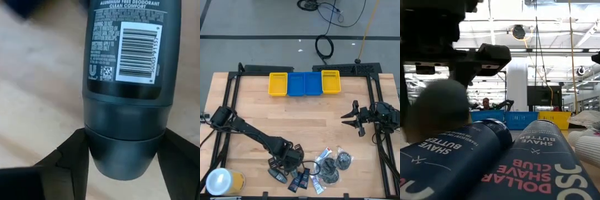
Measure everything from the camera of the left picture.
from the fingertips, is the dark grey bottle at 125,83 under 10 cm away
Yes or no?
yes
